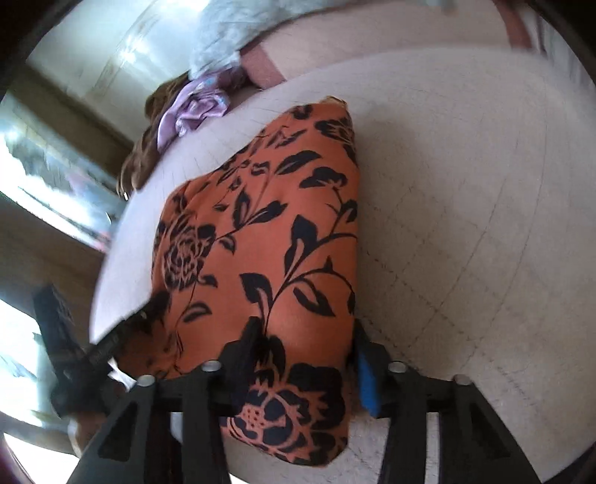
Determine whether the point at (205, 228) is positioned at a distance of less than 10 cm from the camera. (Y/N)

N.

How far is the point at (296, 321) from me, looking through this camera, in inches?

3.8 in.

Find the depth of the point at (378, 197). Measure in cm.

15.5 cm.

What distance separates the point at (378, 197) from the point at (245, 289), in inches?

4.4 in.

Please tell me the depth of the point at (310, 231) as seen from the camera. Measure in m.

0.113 m.

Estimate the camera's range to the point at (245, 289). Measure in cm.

12.5 cm.

